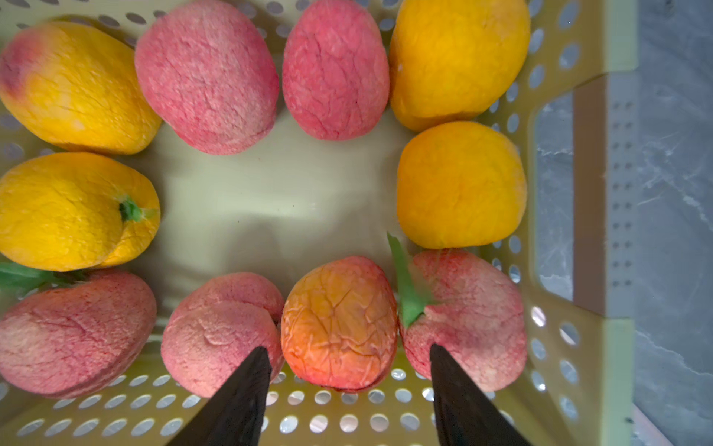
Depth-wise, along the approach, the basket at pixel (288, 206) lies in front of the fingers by 4 inches.
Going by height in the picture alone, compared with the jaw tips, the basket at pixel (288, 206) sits higher.
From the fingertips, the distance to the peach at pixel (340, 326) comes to 1 inch.
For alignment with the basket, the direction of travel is left.
